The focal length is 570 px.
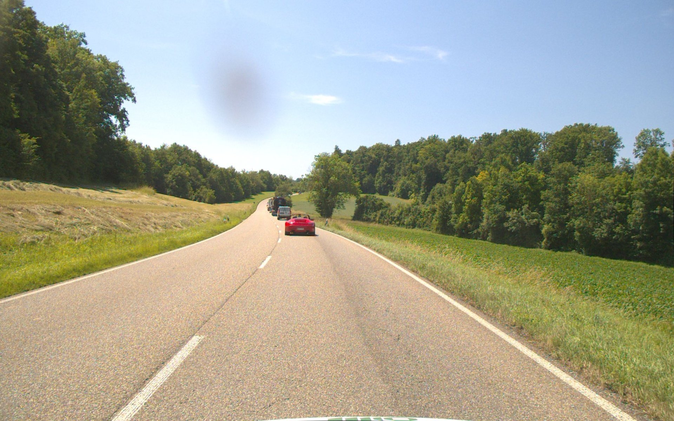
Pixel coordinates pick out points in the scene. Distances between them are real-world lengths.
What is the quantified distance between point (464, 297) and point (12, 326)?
7.23m

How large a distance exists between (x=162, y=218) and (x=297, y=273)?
26.8 metres

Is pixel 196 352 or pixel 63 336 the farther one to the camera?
pixel 63 336

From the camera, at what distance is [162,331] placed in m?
7.16

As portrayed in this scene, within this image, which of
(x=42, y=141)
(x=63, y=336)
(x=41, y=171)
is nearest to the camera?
(x=63, y=336)

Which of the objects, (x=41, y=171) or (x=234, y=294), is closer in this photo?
(x=234, y=294)

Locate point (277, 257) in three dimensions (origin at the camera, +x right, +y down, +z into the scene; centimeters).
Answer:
(-212, 155, 1839)

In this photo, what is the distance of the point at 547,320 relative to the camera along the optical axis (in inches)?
296

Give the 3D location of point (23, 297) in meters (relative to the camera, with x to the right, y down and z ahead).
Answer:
(-5.60, 1.51, 9.94)

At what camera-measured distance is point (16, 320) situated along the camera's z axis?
777cm

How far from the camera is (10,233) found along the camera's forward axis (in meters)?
16.6

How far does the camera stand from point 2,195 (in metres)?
22.6

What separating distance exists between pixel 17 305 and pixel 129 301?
5.70 feet

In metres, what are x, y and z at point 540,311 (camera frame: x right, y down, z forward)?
(2.76, 1.38, 7.89)

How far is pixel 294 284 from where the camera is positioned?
11.8 meters

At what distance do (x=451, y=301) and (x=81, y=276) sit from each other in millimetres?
8421

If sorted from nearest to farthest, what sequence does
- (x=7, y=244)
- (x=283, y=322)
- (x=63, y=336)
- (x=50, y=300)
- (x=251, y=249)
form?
(x=63, y=336), (x=283, y=322), (x=50, y=300), (x=7, y=244), (x=251, y=249)

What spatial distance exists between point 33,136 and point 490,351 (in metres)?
59.8

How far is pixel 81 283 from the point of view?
465 inches

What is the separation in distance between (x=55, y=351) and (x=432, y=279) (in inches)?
341

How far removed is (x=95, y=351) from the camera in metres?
6.04

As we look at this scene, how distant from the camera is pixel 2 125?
4647cm

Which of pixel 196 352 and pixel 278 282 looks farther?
pixel 278 282
